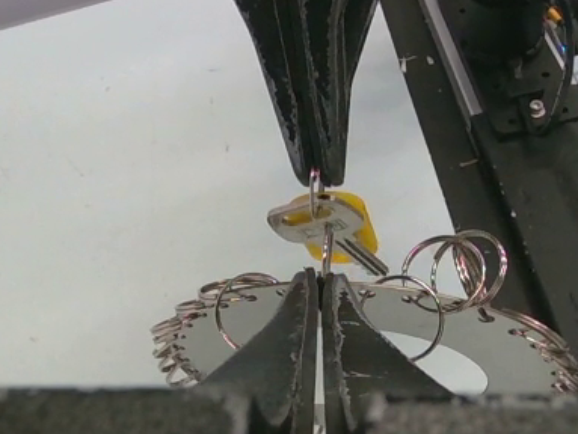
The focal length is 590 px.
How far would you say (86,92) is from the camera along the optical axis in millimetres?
614

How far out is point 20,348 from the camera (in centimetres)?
45.7

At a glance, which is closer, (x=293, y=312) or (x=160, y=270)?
(x=293, y=312)

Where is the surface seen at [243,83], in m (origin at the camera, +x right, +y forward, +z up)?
(-0.043, 0.566, 0.127)

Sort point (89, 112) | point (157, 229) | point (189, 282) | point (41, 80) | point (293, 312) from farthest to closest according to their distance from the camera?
point (41, 80)
point (89, 112)
point (157, 229)
point (189, 282)
point (293, 312)

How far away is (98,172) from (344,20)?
445mm

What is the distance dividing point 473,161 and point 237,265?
0.201 meters

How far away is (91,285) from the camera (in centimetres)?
47.5

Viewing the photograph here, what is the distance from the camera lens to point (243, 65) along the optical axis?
1.904ft

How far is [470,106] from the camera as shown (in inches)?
18.68

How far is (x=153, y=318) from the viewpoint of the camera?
0.444 metres

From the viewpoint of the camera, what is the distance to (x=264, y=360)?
9.0cm

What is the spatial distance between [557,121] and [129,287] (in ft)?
1.162

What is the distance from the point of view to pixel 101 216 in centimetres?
51.3

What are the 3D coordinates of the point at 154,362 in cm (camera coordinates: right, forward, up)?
(-9.5, 42.4, -10.3)

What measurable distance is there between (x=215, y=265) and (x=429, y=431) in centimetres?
43.0

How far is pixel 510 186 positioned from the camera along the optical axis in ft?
1.396

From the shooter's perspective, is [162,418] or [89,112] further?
[89,112]

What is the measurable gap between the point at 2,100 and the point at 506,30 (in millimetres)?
511

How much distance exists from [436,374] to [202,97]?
0.342 meters

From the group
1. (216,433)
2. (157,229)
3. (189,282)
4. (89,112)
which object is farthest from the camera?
(89,112)

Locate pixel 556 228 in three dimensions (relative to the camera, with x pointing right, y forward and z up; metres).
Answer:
(0.186, 0.398, -0.008)

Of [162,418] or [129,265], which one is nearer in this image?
[162,418]
